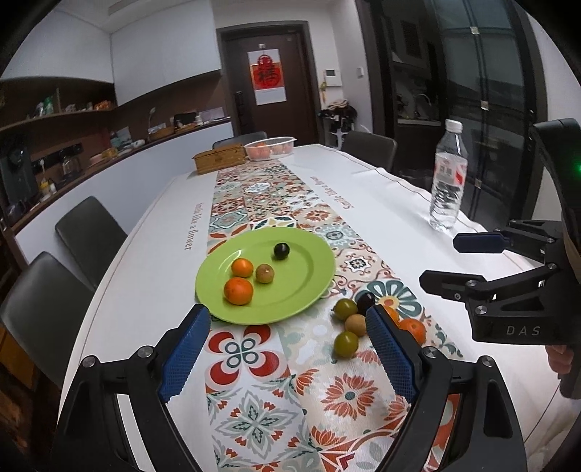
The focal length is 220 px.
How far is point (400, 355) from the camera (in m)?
0.07
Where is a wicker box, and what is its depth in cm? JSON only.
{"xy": [228, 156], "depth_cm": 99.4}
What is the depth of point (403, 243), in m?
0.36
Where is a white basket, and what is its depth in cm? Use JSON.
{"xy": [273, 148], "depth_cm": 97.6}
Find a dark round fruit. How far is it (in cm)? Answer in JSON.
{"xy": [281, 249], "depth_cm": 35.7}
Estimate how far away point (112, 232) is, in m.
0.89
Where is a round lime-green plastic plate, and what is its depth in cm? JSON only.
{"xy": [303, 276], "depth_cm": 32.6}
